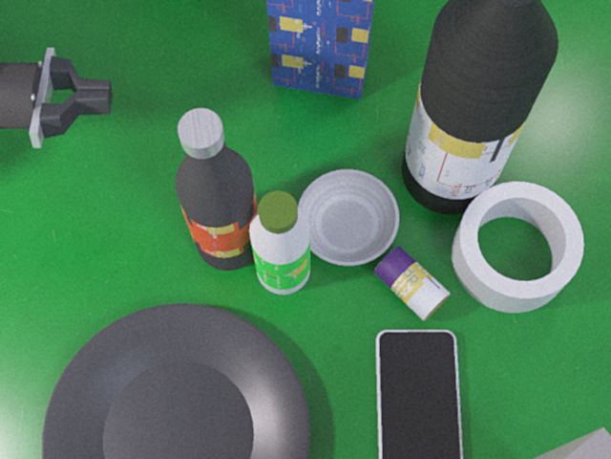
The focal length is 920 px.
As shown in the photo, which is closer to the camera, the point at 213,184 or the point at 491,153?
the point at 213,184

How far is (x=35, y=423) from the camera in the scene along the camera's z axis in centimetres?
78.5

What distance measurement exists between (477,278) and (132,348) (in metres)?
0.302

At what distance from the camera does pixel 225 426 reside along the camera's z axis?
2.556 feet

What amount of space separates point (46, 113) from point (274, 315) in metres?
0.276

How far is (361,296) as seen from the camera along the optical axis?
0.821 meters

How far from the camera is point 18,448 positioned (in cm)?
77.8

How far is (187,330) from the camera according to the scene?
0.798 m

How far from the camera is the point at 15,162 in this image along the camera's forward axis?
2.843 feet

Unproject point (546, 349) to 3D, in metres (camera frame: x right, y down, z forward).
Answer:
(0.211, 0.105, 0.804)

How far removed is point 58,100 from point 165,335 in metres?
0.261

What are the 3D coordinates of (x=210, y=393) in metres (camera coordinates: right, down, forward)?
(-0.081, 0.140, 0.789)

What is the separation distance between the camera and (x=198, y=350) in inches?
31.40

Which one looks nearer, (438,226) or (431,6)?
(438,226)

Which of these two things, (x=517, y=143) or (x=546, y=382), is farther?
(x=517, y=143)

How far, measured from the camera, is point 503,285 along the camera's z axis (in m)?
0.774

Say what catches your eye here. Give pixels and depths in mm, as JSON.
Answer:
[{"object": "battery", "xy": [411, 282], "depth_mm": 791}, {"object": "bottle", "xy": [281, 243], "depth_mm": 709}, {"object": "bowl", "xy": [349, 217], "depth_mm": 842}]

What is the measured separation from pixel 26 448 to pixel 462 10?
503 millimetres
